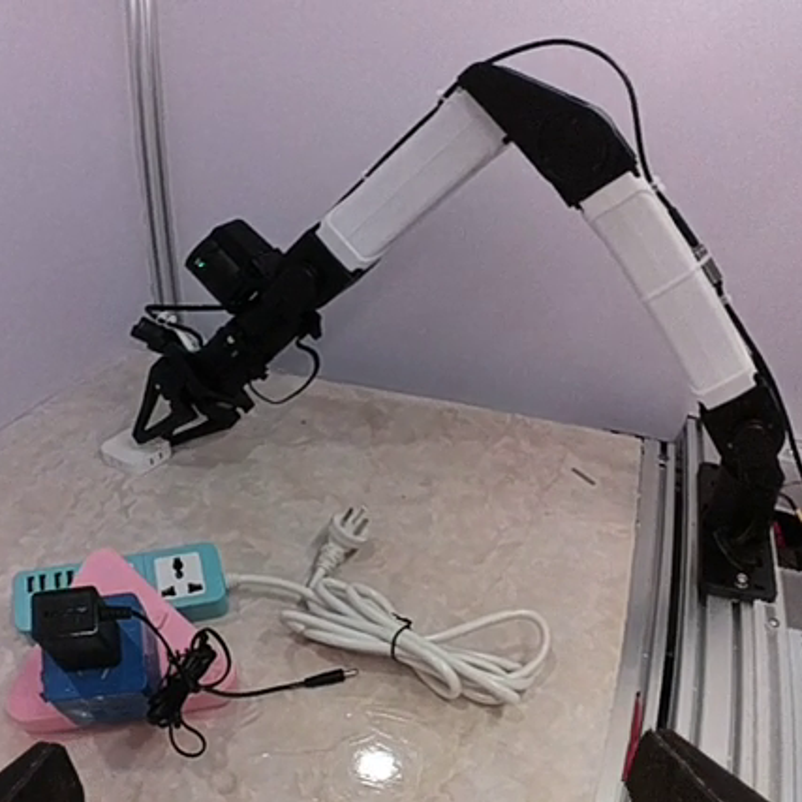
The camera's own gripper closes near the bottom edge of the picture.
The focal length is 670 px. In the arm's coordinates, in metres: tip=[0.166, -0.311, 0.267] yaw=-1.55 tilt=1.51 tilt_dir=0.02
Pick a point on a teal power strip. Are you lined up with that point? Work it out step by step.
Teal power strip: pixel (198, 596)
Going straight down, the gripper lands: below the picture
Error right in the picture ≈ -0.105 m
Error up in the picture ≈ 0.288 m
Picture right, in the arm's axes = (cos(yaw), sin(yaw)) = (cos(-1.55), sin(-1.55)) = (0.021, -1.000)
Picture up, in the arm's axes = (-sin(yaw), cos(yaw)) = (1.000, 0.021)
Move = error right × picture right + error up × picture up = -0.105 × (0.021, -1.000) + 0.288 × (1.000, 0.021) = (0.286, 0.111) m
Goal = tip + move = (0.166, -0.311) + (0.286, 0.111) = (0.452, -0.200) m
Distance to move = √(0.286² + 0.111²) = 0.307 m
Lined up (within 0.02 m)? 0.307 ≥ 0.02, so no
